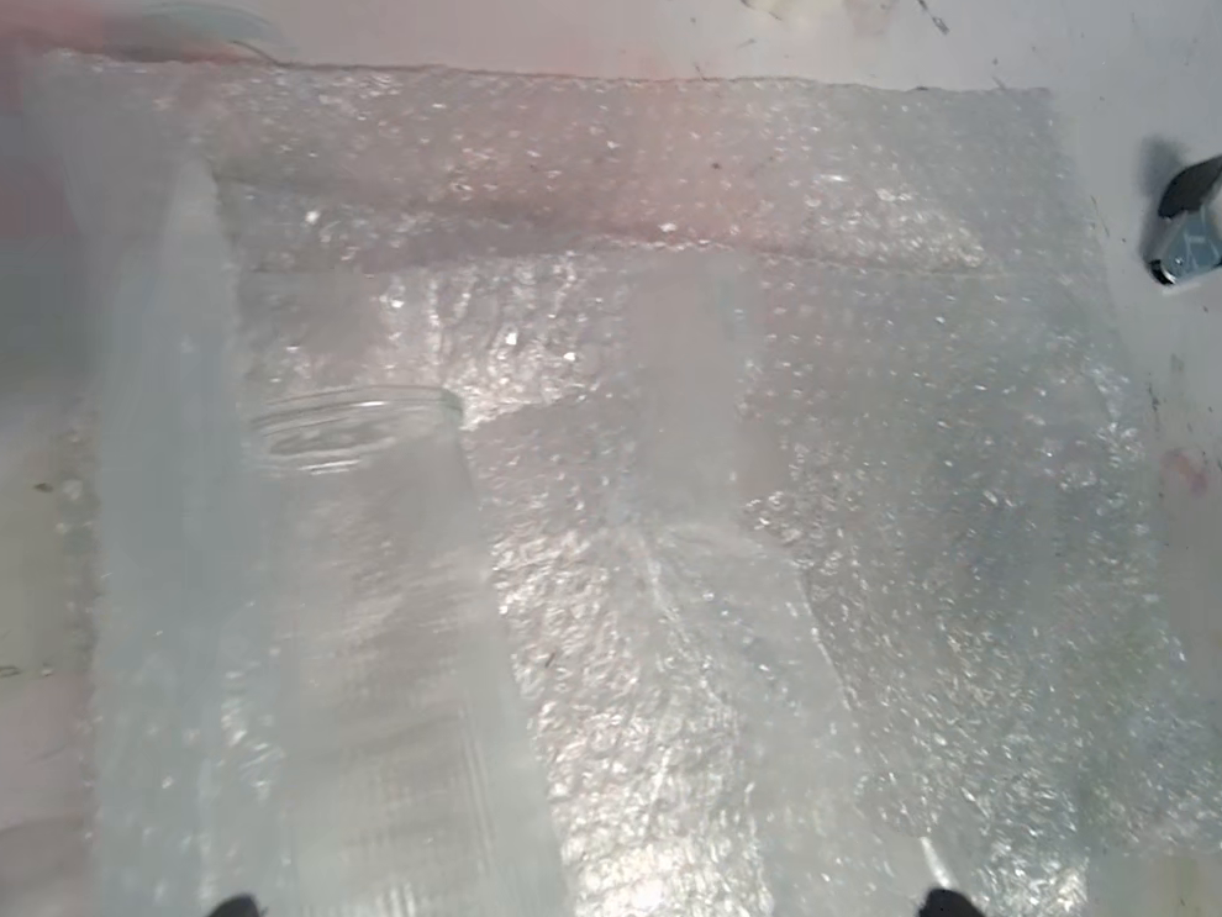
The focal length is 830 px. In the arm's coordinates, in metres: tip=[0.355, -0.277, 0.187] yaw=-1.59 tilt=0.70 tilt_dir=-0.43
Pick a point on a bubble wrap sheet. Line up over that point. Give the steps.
Bubble wrap sheet: pixel (752, 307)
Spot straight below the gripper: (418, 695)
Gap right in the image ≈ 0.118 m
Gap up in the image ≈ 0.123 m
Image right, in the arm's axes = (cos(yaw), sin(yaw)) = (cos(-1.59), sin(-1.59)) = (-0.019, -1.000)
Image up, in the arm's axes = (-sin(yaw), cos(yaw)) = (1.000, -0.019)
Move = gap right × image right + gap up × image up = 0.118 × (-0.019, -1.000) + 0.123 × (1.000, -0.019) = (0.121, -0.120) m
New position = tip + move = (0.355, -0.277) + (0.121, -0.120) = (0.476, -0.397) m
Length of the move = √(0.121² + (-0.120)²) = 0.170 m
Lined up already (within 0.02 m)? 0.170 ≥ 0.02, so no
